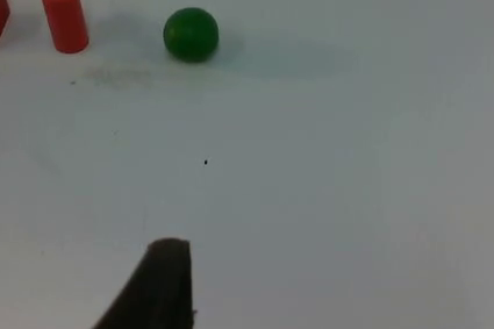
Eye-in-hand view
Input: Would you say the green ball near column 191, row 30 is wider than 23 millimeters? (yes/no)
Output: yes
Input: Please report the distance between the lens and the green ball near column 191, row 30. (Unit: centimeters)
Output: ~55.2 centimeters
